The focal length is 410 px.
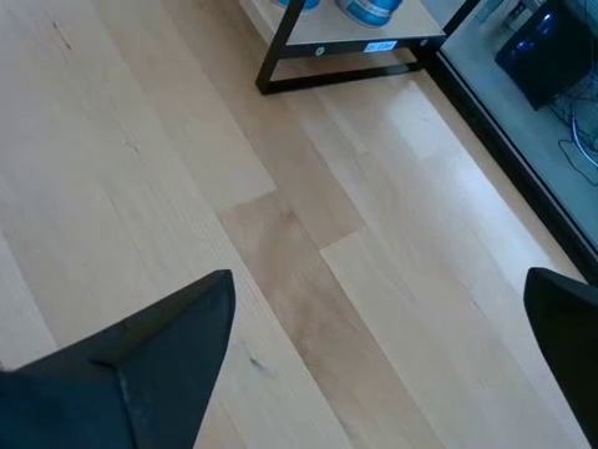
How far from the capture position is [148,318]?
80 millimetres

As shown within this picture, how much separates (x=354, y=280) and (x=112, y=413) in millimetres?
204

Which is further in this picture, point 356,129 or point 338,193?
point 356,129

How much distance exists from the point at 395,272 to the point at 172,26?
233 mm

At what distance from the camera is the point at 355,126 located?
0.326 meters

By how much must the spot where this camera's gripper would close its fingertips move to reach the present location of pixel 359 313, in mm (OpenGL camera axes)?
(16, -36, -139)

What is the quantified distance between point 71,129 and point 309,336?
17.1 centimetres

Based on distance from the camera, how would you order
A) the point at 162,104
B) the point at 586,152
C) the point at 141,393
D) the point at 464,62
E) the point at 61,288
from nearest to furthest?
the point at 141,393, the point at 61,288, the point at 162,104, the point at 464,62, the point at 586,152

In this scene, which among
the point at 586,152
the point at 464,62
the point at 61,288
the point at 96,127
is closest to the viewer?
the point at 61,288

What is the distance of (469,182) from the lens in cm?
35.3

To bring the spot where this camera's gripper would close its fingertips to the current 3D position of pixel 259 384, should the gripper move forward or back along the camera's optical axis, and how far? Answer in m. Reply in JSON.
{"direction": "forward", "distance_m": 0.098}

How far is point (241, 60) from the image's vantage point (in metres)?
0.308

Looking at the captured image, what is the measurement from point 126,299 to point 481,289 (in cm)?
24.1

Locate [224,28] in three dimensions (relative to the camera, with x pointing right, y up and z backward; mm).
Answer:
(-56, 151, -318)

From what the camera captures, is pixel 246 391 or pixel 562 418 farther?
pixel 562 418

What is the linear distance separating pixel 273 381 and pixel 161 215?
106mm

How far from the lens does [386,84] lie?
371mm

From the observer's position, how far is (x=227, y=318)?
0.103 meters

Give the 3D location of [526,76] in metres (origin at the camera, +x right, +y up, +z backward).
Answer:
(1.476, 0.960, -2.493)

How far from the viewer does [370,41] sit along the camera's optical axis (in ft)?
1.019

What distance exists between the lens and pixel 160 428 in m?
0.075

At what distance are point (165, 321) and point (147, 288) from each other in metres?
0.138

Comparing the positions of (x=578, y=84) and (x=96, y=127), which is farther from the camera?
(x=578, y=84)

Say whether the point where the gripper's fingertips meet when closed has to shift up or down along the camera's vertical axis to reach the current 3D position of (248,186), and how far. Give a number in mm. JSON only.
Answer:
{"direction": "up", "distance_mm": 42}

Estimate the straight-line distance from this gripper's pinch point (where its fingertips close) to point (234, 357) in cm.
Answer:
12.2

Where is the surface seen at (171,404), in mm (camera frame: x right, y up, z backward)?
(-24, -34, -79)

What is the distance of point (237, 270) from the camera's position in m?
0.229
